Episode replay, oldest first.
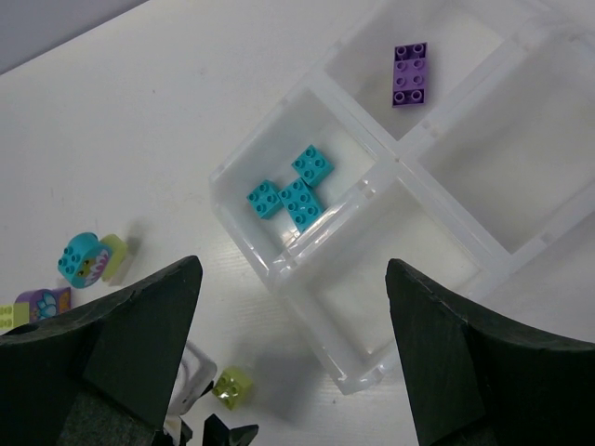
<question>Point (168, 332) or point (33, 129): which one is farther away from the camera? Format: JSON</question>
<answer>{"answer": "point (33, 129)"}</answer>
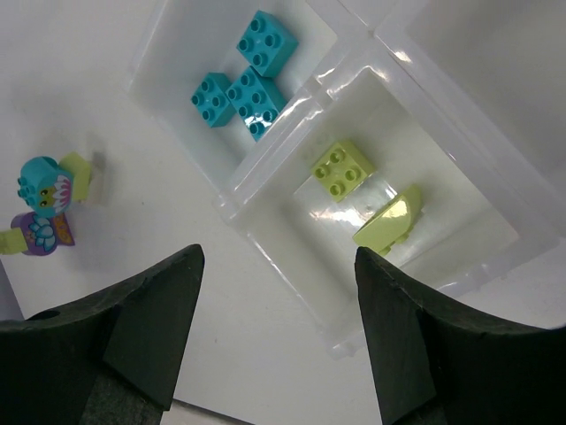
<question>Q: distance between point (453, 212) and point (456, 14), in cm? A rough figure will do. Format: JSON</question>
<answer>{"answer_cm": 12}</answer>
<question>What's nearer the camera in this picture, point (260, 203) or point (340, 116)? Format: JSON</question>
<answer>{"answer": "point (340, 116)"}</answer>
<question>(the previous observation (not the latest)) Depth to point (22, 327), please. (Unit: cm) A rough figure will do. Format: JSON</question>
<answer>{"answer_cm": 8}</answer>
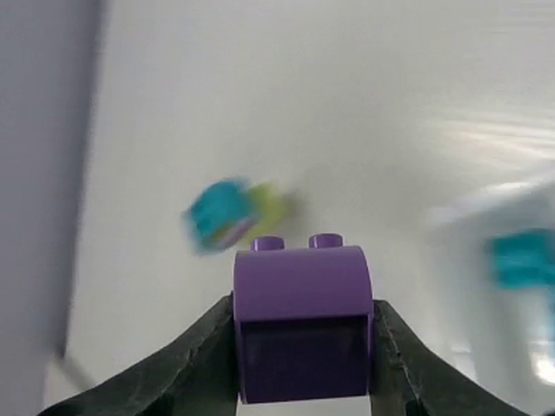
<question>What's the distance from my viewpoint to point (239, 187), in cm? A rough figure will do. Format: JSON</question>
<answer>{"answer_cm": 44}</answer>
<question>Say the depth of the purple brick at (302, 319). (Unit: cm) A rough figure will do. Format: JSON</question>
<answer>{"answer_cm": 13}</answer>
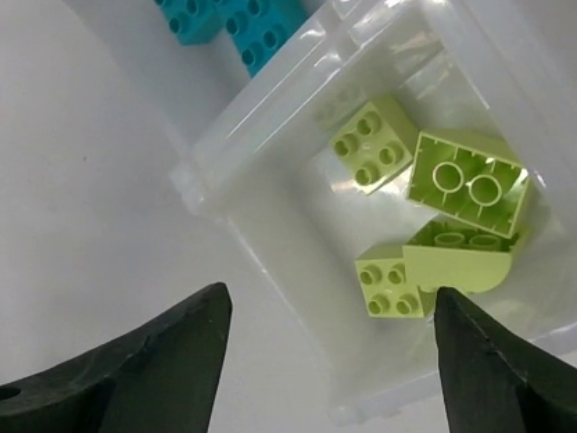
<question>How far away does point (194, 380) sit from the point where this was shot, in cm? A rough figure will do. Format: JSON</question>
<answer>{"answer_cm": 12}</answer>
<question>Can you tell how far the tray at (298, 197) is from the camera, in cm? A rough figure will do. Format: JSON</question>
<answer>{"answer_cm": 29}</answer>
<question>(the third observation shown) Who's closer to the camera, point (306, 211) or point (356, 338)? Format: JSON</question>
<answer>{"answer": "point (356, 338)"}</answer>
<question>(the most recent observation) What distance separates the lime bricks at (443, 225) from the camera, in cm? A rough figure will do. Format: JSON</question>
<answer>{"answer_cm": 24}</answer>
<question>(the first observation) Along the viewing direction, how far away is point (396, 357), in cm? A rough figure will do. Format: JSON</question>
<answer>{"answer_cm": 28}</answer>
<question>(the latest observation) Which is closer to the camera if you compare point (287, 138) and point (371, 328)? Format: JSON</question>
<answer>{"answer": "point (287, 138)"}</answer>
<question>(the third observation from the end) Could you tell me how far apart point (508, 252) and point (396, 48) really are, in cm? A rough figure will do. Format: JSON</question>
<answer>{"answer_cm": 10}</answer>
